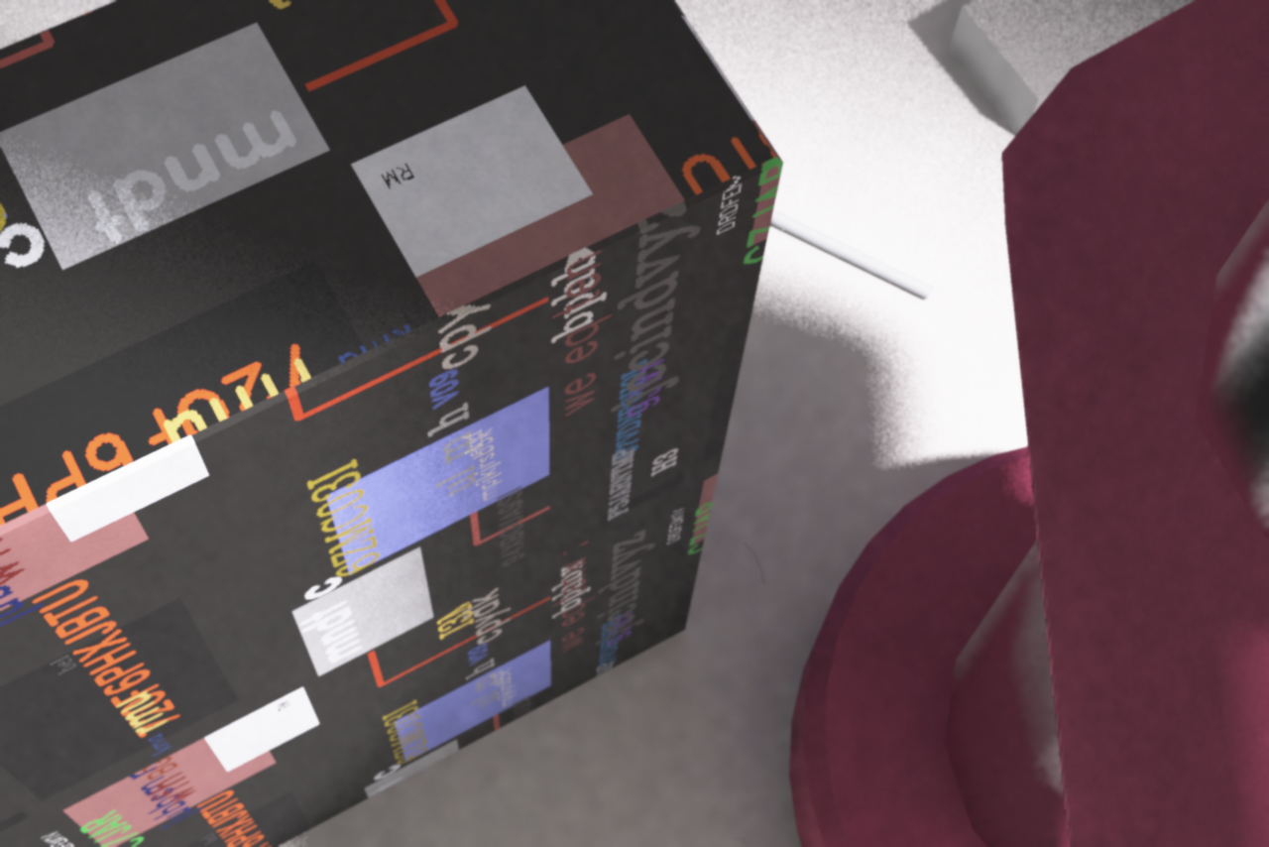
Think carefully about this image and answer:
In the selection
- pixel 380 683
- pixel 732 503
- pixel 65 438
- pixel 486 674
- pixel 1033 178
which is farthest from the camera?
pixel 732 503

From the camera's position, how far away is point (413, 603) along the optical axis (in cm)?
33.2

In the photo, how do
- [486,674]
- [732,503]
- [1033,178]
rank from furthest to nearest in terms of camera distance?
[732,503] > [486,674] > [1033,178]

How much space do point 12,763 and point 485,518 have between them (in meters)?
0.082

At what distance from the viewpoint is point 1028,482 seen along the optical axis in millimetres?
429

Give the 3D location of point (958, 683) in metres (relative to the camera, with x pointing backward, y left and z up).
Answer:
(-0.402, -0.067, -0.054)

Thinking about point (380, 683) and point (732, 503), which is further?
point (732, 503)

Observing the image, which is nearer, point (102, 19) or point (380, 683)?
point (102, 19)

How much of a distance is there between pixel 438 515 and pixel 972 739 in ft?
0.445

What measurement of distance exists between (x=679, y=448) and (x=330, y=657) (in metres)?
0.070

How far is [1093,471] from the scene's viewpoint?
261mm

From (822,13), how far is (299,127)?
0.948ft

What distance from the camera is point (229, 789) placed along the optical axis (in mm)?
369

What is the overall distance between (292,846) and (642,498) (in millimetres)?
135

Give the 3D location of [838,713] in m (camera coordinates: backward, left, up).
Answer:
(-0.407, -0.043, -0.061)

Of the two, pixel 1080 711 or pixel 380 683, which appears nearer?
pixel 1080 711

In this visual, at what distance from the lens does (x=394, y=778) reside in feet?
1.398

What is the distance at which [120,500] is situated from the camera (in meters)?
0.240

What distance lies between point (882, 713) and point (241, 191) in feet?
0.684

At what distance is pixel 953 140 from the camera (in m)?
0.504

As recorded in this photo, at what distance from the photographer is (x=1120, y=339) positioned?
259mm

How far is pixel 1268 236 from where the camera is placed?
22.8 centimetres

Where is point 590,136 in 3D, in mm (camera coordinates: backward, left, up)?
(-255, 6, 38)
